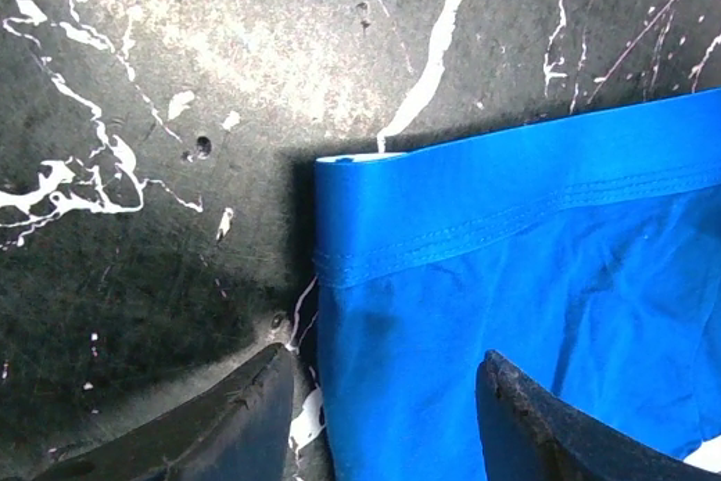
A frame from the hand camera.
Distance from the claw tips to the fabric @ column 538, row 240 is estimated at 2.6 inches.
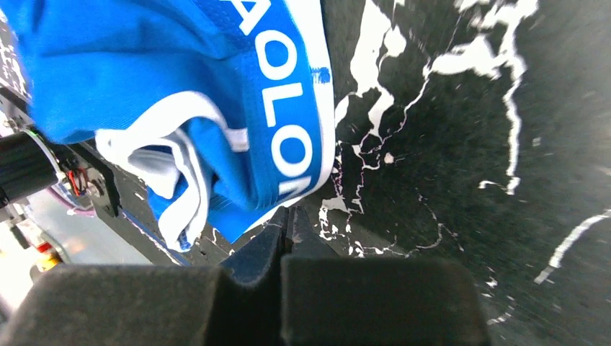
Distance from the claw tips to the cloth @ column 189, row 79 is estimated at 2.9 inches.
